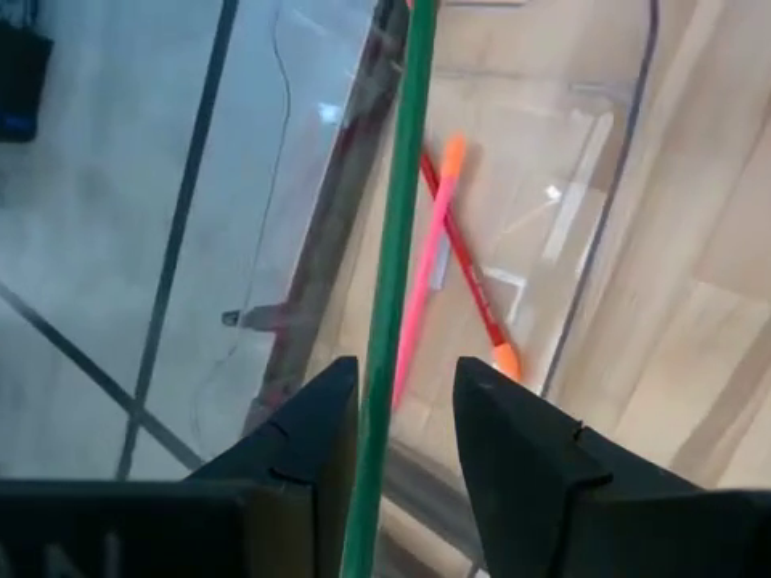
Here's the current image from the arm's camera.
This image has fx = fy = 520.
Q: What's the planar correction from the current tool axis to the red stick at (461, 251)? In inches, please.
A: Go 1.9 in to the right and 1.0 in down.
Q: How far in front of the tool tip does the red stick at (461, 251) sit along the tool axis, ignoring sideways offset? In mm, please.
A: 197 mm more.
